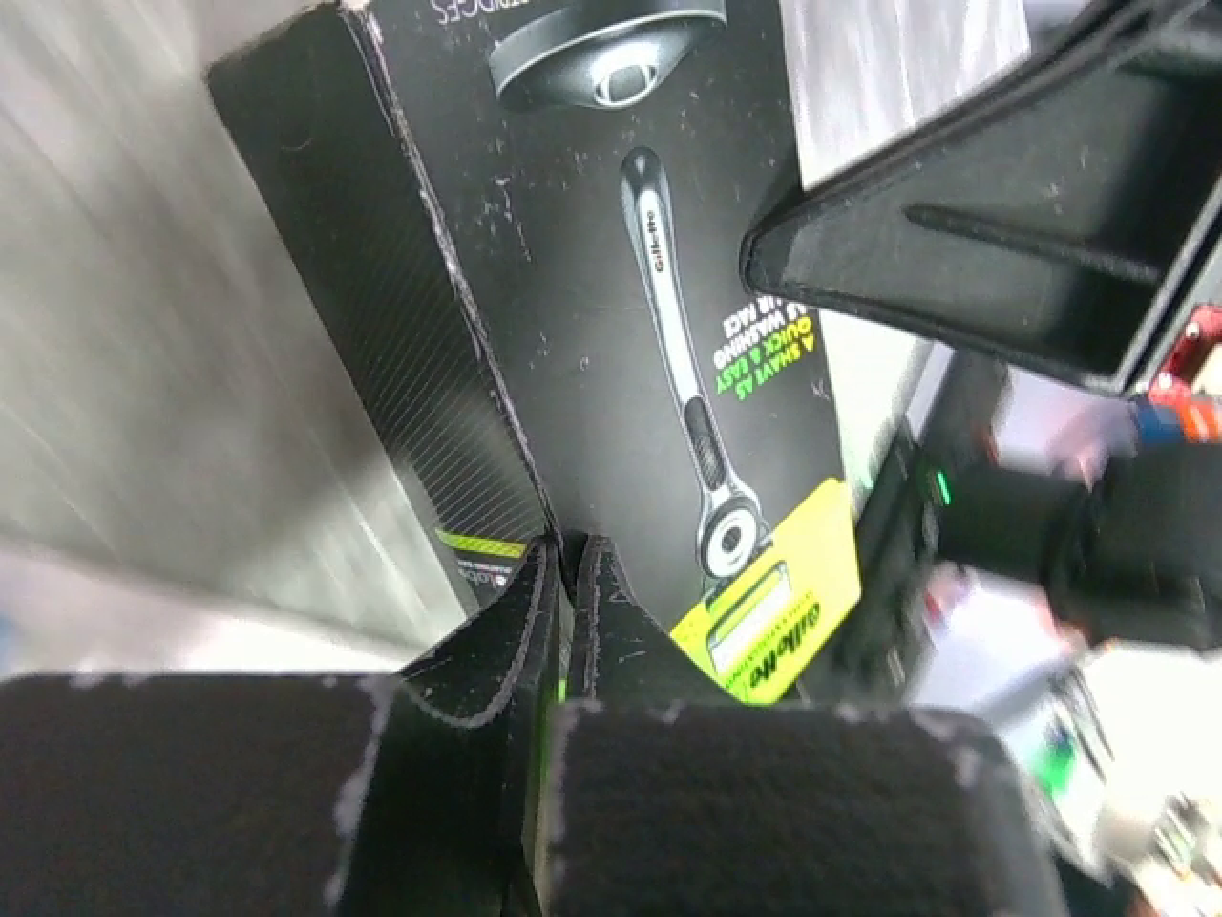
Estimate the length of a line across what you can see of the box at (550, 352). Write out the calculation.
Real size: about 10.5 cm
Opposite edges: (354, 380), (814, 315)
Apparent size = sqrt((814 - 354)^2 + (380 - 315)^2) = 465 px
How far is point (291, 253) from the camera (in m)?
0.144
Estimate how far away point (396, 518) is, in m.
0.173
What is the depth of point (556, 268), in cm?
12.8
